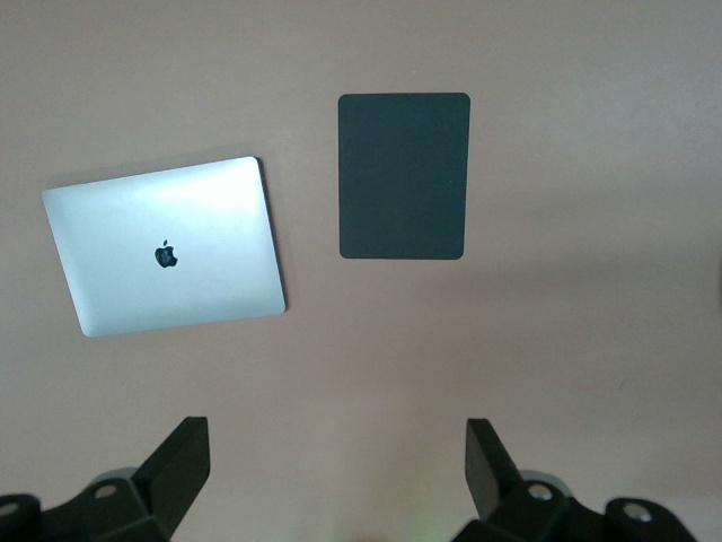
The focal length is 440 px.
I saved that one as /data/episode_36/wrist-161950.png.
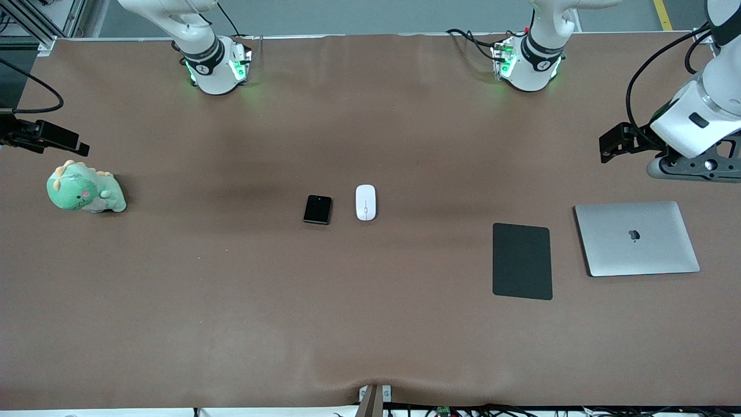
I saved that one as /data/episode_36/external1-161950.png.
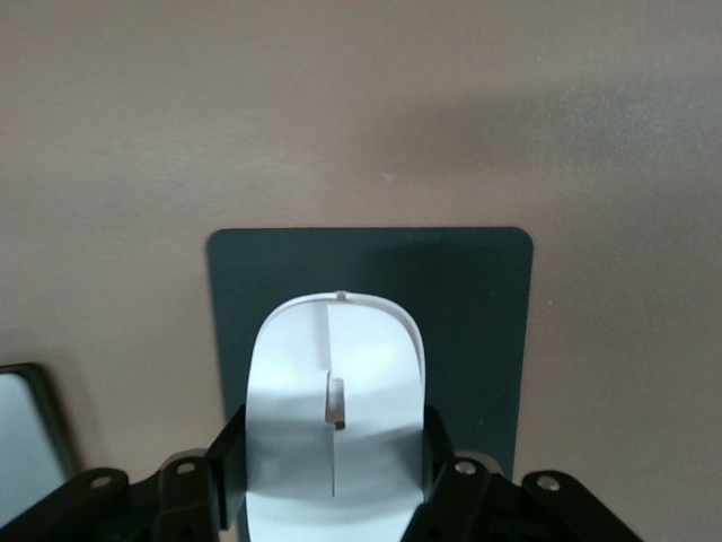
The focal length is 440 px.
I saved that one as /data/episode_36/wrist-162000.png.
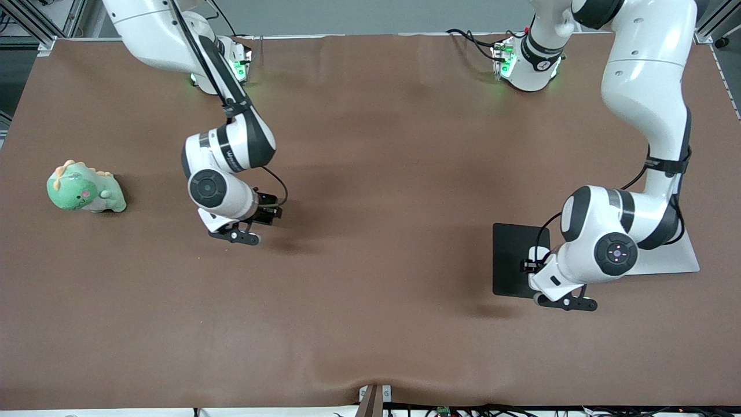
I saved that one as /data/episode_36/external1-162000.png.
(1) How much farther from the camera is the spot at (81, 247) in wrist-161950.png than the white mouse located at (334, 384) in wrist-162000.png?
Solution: 468 millimetres.
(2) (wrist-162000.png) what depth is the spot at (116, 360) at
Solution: Approx. 244 millimetres.
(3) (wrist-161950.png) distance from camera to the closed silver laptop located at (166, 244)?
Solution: Approx. 590 millimetres.
